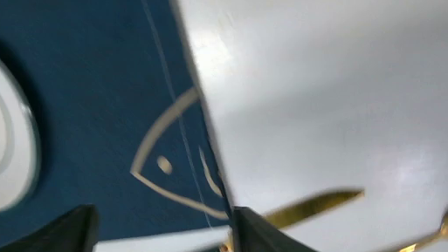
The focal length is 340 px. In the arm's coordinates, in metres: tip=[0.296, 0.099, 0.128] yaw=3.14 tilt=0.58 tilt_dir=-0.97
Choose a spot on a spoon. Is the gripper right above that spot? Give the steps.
Spoon: at (405, 247)
Going straight down, the gripper lands at: (225, 137)
Error right in the picture: about 0.132 m
Error up in the picture: about -0.068 m
Picture right, in the arm's axes = (cos(yaw), sin(yaw)) = (cos(3.14), sin(3.14)) = (-1.000, 0.002)
Picture up, in the arm's axes = (-sin(yaw), cos(yaw)) = (-0.002, -1.000)
Move = error right * picture right + error up * picture up = 0.132 * (-1.000, 0.002) + (-0.068) * (-0.002, -1.000) = (-0.132, 0.068) m
Goal = tip + move = (0.296, 0.099) + (-0.132, 0.068) = (0.164, 0.167) m
Length of the move = sqrt((-0.132)^2 + 0.068^2) = 0.148 m
Lined up (within 0.02 m)? 0.148 >= 0.02, so no
